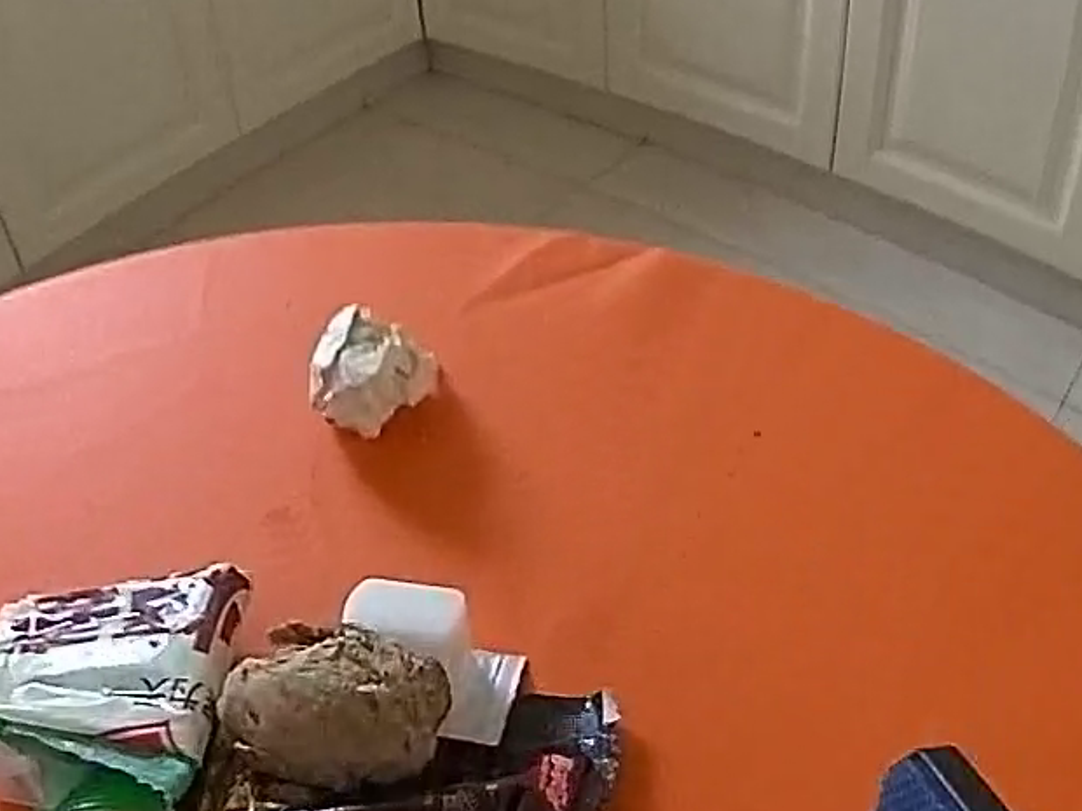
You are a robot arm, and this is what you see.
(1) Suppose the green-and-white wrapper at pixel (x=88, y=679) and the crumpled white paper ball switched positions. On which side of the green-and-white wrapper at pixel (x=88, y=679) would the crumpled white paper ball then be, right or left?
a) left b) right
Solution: a
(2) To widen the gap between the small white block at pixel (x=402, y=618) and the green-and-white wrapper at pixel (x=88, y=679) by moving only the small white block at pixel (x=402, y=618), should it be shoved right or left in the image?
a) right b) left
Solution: a
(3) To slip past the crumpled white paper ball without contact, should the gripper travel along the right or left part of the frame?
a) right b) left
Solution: a
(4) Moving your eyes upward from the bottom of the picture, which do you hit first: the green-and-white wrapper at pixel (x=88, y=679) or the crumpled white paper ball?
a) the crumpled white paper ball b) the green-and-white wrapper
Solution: b
